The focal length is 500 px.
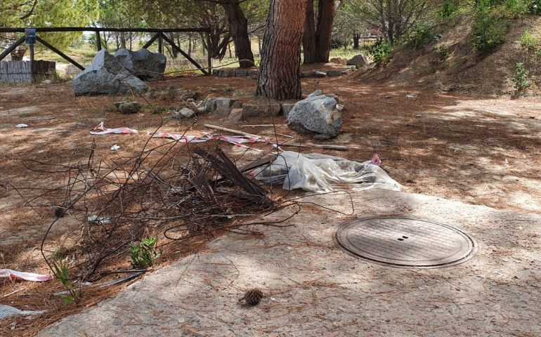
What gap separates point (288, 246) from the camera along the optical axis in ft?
11.3

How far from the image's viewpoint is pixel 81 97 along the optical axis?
38.3 ft

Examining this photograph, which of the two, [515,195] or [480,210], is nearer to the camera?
[480,210]

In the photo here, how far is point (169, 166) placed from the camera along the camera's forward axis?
5867mm

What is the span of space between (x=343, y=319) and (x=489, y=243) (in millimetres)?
1497

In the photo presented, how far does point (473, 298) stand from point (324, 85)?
10811 millimetres

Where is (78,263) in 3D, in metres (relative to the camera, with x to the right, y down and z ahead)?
(-1.38, 0.68, 3.58)

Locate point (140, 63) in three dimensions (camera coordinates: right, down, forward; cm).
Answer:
(-365, -294, 1395)

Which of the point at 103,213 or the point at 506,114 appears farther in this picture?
the point at 506,114

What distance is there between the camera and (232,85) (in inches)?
519

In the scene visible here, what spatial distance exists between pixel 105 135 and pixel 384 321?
6060 millimetres

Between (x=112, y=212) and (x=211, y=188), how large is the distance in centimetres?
90

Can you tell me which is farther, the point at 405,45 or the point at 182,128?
the point at 405,45

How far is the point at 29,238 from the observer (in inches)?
159

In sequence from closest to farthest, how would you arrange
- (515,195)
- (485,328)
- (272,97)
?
(485,328) → (515,195) → (272,97)

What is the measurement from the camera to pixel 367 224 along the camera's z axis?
3.89 m

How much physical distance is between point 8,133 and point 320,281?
6.67 metres

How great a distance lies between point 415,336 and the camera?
234 centimetres

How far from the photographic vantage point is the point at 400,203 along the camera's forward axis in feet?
14.3

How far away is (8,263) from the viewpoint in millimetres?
3637

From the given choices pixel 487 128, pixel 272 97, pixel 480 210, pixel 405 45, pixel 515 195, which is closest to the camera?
pixel 480 210

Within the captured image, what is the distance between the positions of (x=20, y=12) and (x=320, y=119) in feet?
72.8

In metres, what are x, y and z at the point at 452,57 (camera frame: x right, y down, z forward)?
(4.61, -2.80, 12.62)
